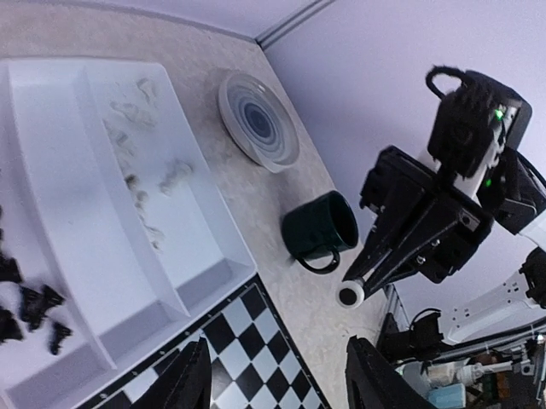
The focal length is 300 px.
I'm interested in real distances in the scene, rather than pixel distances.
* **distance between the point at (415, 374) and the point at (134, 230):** 79 centimeters
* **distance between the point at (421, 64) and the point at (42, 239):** 73 centimeters
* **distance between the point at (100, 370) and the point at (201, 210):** 20 centimeters
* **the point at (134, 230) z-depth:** 24 centimeters
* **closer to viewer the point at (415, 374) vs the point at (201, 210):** the point at (201, 210)
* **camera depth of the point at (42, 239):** 17 centimeters
